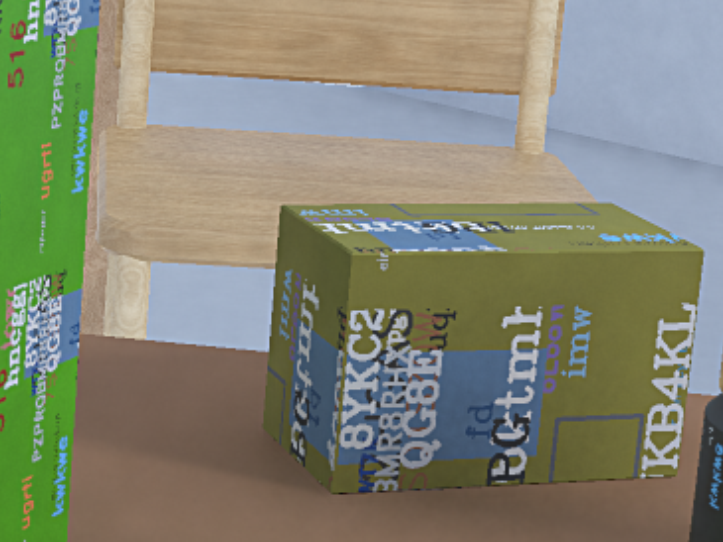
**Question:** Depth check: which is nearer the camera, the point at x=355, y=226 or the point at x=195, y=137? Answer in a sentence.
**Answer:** Comparing the point at x=355, y=226 with the point at x=195, y=137, the nearer to the camera is the point at x=355, y=226.

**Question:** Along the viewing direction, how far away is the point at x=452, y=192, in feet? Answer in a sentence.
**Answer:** The point at x=452, y=192 appears at a camera distance of 6.7 ft.

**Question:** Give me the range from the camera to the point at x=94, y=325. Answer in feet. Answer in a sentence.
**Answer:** In this image, the depth of the point at x=94, y=325 is roughly 8.4 ft.

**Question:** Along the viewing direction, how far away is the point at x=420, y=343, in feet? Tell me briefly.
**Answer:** The camera depth at the point at x=420, y=343 is 2.4 ft.

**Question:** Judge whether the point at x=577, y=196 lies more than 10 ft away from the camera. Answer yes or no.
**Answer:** No

